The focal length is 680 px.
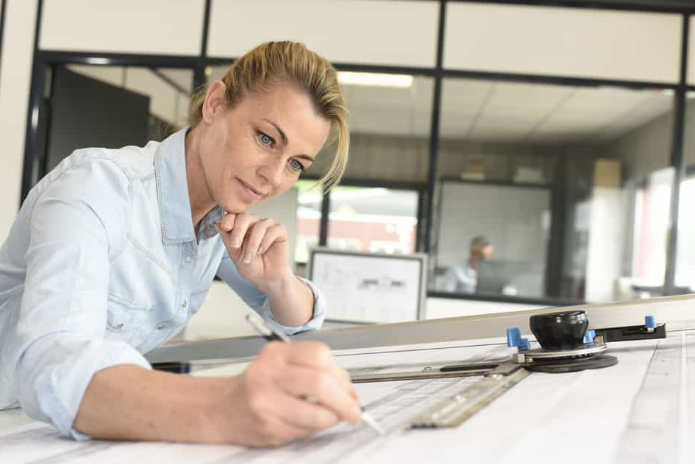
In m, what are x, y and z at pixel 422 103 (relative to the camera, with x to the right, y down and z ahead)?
(0.46, -0.80, 4.20)

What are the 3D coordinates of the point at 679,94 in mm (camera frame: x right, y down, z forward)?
(1978, -820, 4043)

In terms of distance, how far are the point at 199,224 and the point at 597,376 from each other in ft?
2.33

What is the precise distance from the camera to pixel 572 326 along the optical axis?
747 mm

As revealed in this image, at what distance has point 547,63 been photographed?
13.3 feet

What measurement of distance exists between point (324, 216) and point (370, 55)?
3.40 feet

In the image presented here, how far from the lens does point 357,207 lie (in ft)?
14.3

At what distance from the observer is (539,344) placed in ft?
2.90

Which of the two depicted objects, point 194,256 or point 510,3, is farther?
point 510,3

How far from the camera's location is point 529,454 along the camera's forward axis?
0.42 m

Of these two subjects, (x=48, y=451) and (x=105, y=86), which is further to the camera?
(x=105, y=86)

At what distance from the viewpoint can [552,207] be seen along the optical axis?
14.4 ft

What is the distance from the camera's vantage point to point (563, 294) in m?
4.23

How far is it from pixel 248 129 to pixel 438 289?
3.19 metres

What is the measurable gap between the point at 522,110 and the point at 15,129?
3.21 meters

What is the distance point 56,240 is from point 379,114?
384cm

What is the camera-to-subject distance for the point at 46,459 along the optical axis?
460 mm

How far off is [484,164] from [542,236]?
600 millimetres

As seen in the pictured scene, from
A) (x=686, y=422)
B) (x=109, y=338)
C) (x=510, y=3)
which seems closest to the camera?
(x=686, y=422)

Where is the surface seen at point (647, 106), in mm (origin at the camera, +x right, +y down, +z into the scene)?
(1828, -768, 4139)

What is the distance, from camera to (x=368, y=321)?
143 inches

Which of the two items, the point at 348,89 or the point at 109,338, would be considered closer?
the point at 109,338

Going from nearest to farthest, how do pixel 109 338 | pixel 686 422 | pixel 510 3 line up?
pixel 686 422 < pixel 109 338 < pixel 510 3
